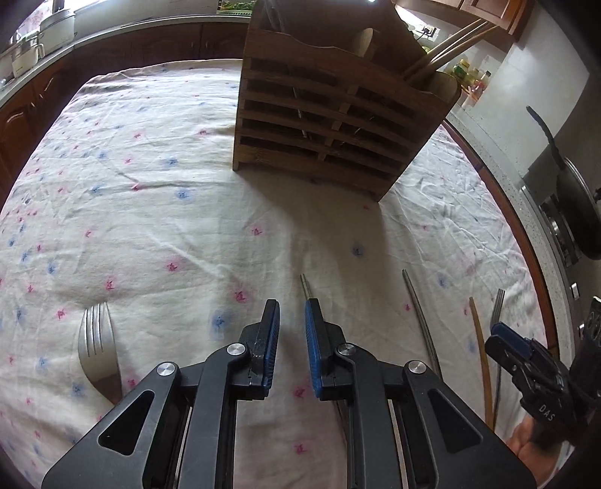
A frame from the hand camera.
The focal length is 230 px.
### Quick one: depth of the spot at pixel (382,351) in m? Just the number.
0.135

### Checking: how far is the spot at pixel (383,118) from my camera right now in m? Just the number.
0.137

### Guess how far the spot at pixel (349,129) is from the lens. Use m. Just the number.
0.149

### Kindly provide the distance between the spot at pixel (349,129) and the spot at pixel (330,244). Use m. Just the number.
0.086

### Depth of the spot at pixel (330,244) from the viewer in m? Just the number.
0.167

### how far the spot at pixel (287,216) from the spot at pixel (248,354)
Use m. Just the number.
0.113

